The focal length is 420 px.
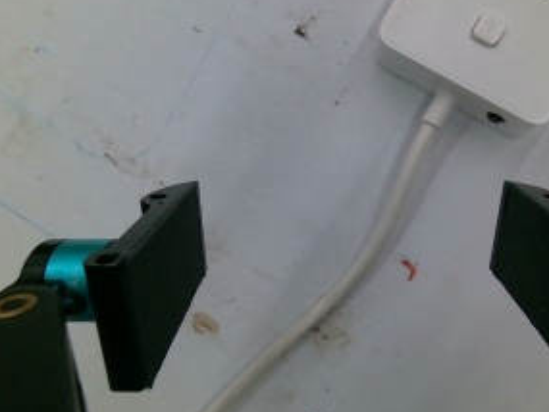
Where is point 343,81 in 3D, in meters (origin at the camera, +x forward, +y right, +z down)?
(0.216, 0.037, -0.065)

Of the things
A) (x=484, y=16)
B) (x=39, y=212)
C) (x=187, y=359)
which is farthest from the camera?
(x=39, y=212)

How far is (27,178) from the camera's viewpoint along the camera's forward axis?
0.256 metres

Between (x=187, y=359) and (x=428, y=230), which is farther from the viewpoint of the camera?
(x=187, y=359)

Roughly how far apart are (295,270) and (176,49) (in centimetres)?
13.9

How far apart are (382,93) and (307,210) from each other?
7.2 cm

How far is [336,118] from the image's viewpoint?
21.7 cm

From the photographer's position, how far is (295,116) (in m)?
0.222

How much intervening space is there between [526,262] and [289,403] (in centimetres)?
16.3

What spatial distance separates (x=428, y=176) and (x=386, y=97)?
4.6cm

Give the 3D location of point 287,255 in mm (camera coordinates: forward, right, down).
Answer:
(222, 8, 26)

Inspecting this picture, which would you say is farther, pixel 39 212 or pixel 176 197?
pixel 39 212

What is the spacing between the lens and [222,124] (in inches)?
9.07

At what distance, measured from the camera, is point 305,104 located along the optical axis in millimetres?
221

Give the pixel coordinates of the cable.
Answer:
[386, 233]

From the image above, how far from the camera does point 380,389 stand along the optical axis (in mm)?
210

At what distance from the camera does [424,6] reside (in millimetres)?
180

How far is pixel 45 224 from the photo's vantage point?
0.253 meters
